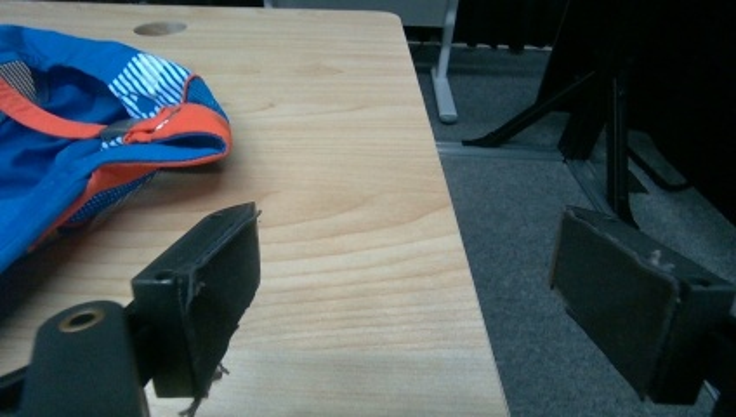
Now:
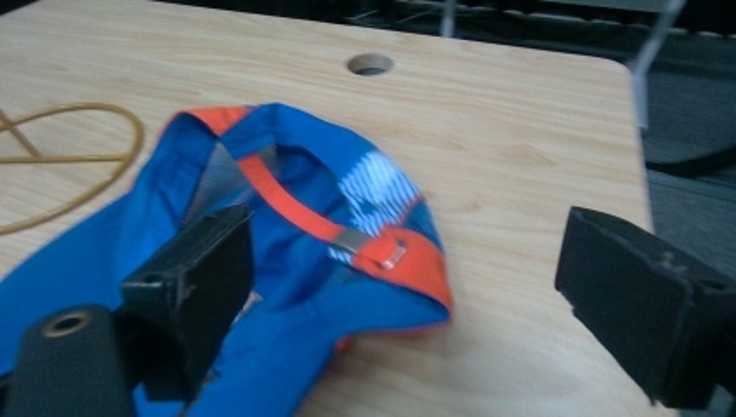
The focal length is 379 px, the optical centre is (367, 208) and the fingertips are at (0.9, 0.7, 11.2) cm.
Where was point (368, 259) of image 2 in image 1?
[140, 131]
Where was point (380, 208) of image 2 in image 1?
[156, 99]
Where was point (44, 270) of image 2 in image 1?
out of view
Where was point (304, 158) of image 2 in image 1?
[75, 87]
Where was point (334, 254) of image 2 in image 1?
[105, 145]
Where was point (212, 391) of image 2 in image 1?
out of view
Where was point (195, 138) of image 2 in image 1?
out of view
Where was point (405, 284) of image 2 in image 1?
[178, 131]
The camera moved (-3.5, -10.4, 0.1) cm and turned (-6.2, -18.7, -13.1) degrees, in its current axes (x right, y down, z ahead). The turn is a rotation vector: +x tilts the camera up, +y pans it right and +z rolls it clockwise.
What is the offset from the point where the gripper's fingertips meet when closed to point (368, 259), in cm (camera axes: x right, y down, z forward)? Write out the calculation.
Same point in image 1: (140, 131)
Lens distortion: small
Corrected for the turn = (140, 131) rotated by (6.2, 18.7, 13.1) degrees = (304, 67)
Shift in y = 67 - 259 = -192 px
Pixels from centre = 67 - 208 = -141 px
Depth = (focal length × move down - pixels from centre × move ahead) / shift = (379 × (-10.4) - (-141) × 0.1) / (-192) = (-3941.6 - (-14.1)) / (-192) = -3927.5 / (-192) = 20.5 cm
Right of the camera = (x - centre x) × depth / focal length = (368 - 367) × 20.5 / 379 = 0.1 cm
Down from the camera = (y - centre y) × depth / focal length = (259 - 208) × 20.5 / 379 = 2.8 cm
From the fingertips = (right, down, depth) - fingertips = (0.1, 2.8, 20.5) - (0.9, 0.7, 11.2) = (-0.8, 2.1, 9.3) cm
If I closed now, would that point be between the fingertips? no
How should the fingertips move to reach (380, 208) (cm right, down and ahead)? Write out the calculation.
Same point in image 1: (156, 99)
Lens distortion: small
Corrected for the turn = (156, 99) rotated by (6.2, 18.7, 13.1) degrees = (323, 38)
Shift in y = 38 - 208 = -170 px
Pixels from centre = 38 - 208 = -170 px
Depth = (focal length × move down - pixels from centre × move ahead) / shift = (379 × (-10.4) - (-170) × 0.1) / (-170) = (-3941.6 - (-17)) / (-170) = -3924.6 / (-170) = 23.1 cm
Right of the camera = (x - centre x) × depth / focal length = (380 - 367) × 23.1 / 379 = 0.8 cm
Down from the camera = (y - centre y) × depth / focal length = (208 - 208) × 23.1 / 379 = 0.0 cm
From the fingertips = (right, down, depth) - fingertips = (0.8, 0.0, 23.1) - (0.9, 0.7, 11.2) = (-0.1, -0.7, 11.9) cm
If I closed now, would that point be between the fingertips? no
